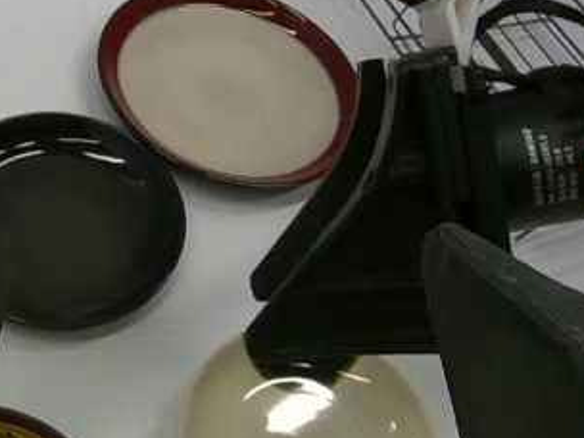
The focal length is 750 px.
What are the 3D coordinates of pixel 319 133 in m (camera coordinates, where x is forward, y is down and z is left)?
(0.558, -0.064, -0.020)

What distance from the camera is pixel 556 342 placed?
9.2 centimetres

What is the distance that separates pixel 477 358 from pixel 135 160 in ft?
1.26

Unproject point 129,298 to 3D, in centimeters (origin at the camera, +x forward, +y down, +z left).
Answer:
(42.7, 4.5, 9.2)

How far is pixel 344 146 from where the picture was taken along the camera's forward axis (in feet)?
1.11

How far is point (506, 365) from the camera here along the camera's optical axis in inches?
4.33

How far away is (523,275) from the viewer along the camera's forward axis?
0.373ft

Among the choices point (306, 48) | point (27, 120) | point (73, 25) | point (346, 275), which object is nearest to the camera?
point (346, 275)

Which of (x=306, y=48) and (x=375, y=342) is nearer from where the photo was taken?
(x=375, y=342)

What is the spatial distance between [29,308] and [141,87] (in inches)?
7.35

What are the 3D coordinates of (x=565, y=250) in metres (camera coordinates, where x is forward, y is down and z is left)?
(0.588, 0.023, -0.208)

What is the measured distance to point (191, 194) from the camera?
49.3cm

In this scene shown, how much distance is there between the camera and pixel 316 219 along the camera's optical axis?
0.34m

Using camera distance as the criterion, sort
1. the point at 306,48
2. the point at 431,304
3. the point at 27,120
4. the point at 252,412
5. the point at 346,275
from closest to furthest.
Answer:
the point at 431,304
the point at 346,275
the point at 252,412
the point at 27,120
the point at 306,48

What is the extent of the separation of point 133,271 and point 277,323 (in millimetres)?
189

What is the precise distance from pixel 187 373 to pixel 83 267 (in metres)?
0.09

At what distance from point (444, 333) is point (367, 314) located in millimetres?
132

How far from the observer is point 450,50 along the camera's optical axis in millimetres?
268

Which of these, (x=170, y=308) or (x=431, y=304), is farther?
(x=170, y=308)

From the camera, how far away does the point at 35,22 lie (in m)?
0.53

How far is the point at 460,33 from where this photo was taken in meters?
0.27

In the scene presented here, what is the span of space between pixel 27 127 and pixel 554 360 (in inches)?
16.69

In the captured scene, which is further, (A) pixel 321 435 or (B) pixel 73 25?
(B) pixel 73 25
